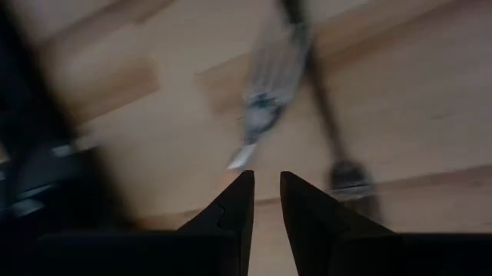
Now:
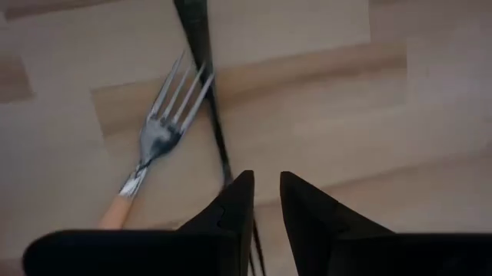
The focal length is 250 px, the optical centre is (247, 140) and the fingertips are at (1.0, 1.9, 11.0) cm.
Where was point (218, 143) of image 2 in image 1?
[323, 115]
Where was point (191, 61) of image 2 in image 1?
[285, 23]
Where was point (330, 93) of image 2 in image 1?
out of view
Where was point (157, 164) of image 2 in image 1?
[263, 139]
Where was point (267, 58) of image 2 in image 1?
out of view
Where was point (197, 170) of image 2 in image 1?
[304, 145]
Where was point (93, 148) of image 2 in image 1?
[205, 127]
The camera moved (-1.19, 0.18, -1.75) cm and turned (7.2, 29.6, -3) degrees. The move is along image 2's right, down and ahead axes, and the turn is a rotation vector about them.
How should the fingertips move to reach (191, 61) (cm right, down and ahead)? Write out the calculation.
Same point in image 1: (285, 23)
Lens distortion: small
Corrected for the turn = (285, 23) rotated by (-7.2, -29.6, 3) degrees = (158, 54)
Parallax in x = 158 − 191 = -33 px
Pixels from centre = 158 − 247 = -89 px
Depth = (focal length × move right − pixels from centre × move ahead) / parallax = (250 × (-1.19) − (-89) × (-1.75)) / (-33) = (-297.5 − 155.75) / (-33) = -453.25 / (-33) = 13.7 cm
Right of the camera = (x − centre x) × depth / focal length = (191 − 247) × 13.7 / 250 = -3.1 cm
Down from the camera = (y − centre y) × depth / focal length = (61 − 140) × 13.7 / 250 = -4.3 cm
From the fingertips = (right, down, depth) − fingertips = (-3.1, -4.3, 13.7) − (1.0, 1.9, 11.0) = (-4.1, -6.2, 2.7) cm
Between the fingers? no
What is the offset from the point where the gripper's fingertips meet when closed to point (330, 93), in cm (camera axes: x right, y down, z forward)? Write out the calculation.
Same point in image 1: out of view, so can't triangulate
Depth by eye ≈ 16.4 cm
Right of the camera = (x − centre x) × depth / focal length = (330 − 247) × 16.4 / 250 = 5.4 cm
Down from the camera = (y − centre y) × depth / focal length = (93 − 140) × 16.4 / 250 = -3.1 cm
From the fingertips = (right, down, depth) − fingertips = (5.4, -3.1, 16.4) − (1.0, 1.9, 11.0) = (4.4, -5.0, 5.4) cm
Between the fingers? no
